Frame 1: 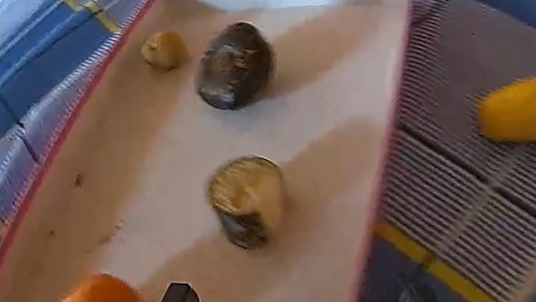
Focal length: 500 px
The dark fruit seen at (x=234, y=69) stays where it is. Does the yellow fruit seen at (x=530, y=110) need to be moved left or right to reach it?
left
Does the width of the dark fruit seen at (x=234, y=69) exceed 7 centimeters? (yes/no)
no
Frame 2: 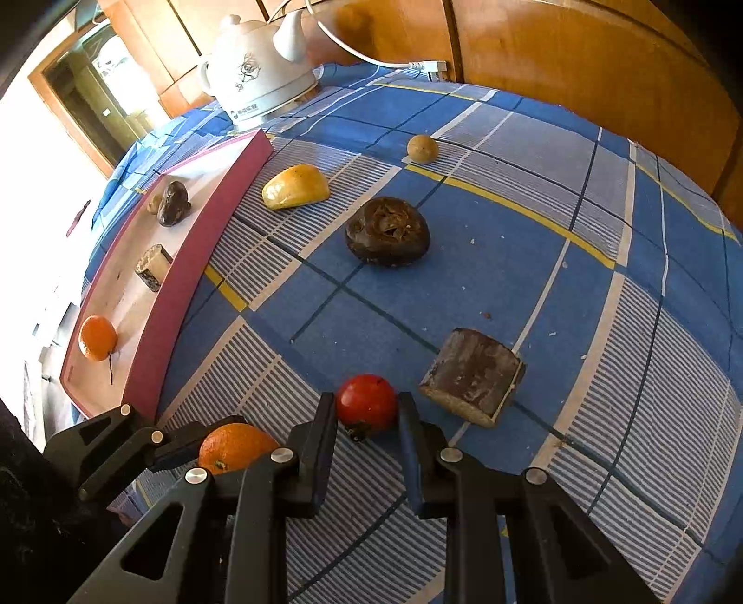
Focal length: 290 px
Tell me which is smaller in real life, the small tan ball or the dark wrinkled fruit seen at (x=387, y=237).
the small tan ball
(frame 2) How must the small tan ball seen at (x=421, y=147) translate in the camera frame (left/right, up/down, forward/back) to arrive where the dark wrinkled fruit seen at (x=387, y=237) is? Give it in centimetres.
3.0 centimeters to the left / 8.4 centimeters down / 3.6 centimeters back
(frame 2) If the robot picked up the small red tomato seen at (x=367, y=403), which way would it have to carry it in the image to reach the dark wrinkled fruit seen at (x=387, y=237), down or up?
up
